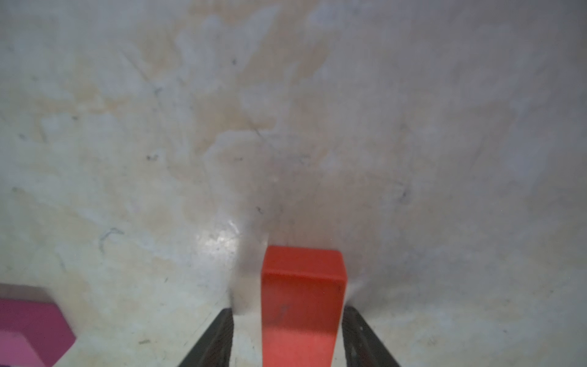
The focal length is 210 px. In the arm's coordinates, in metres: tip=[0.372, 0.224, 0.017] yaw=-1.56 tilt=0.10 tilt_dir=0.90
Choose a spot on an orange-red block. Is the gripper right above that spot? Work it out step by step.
Orange-red block: at (303, 302)
Going straight down, the gripper lands at: (291, 309)
Gap right in the picture ≈ 0.005 m
Gap up in the picture ≈ 0.024 m
Picture right, in the arm's axes = (cos(yaw), sin(yaw)) = (cos(-1.56), sin(-1.56)) = (0.011, -1.000)
Picture up, in the arm's axes = (-sin(yaw), cos(yaw)) = (1.000, 0.011)
Move = gap right * picture right + gap up * picture up = 0.005 * (0.011, -1.000) + 0.024 * (1.000, 0.011) = (0.024, -0.005) m
Goal = tip + move = (0.372, 0.224) + (0.024, -0.005) = (0.396, 0.219) m
Distance to move = sqrt(0.024^2 + (-0.005)^2) = 0.025 m
Lined up (within 0.02 m)? 0.025 >= 0.02, so no
